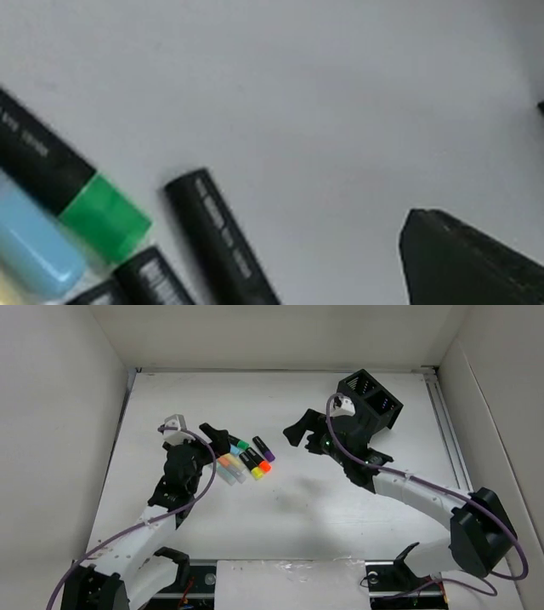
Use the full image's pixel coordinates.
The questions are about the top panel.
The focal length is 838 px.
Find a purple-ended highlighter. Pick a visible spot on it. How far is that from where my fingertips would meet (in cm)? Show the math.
Where the fingertips would meet: at (152, 226), depth ≈ 14.9 cm
Purple-ended highlighter: at (239, 287), depth ≈ 35.7 cm
Ahead = object depth − fingertip depth = 35.7 − 14.9 = 20.8 cm
Right of the fingertips ≈ 2.9 cm
Down from the fingertips ≈ 4.8 cm
Distance = √(ahead² + right² + down²) = √(20.8² + 2.9² + 4.8²) = 21.5 cm
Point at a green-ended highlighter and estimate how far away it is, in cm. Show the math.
Location: (41, 163)
Edge pixels: (17, 185), (60, 137)
Apparent span = √((60 − 17)² + (185 − 137)²) = 64 px
Actual span ≈ 2.5 cm
Depth = focal length × actual span ÷ apparent span = 838 × 2.5 ÷ 64 = 32.7 cm
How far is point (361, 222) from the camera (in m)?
0.43
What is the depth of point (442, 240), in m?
0.13
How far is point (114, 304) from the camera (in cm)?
32.6
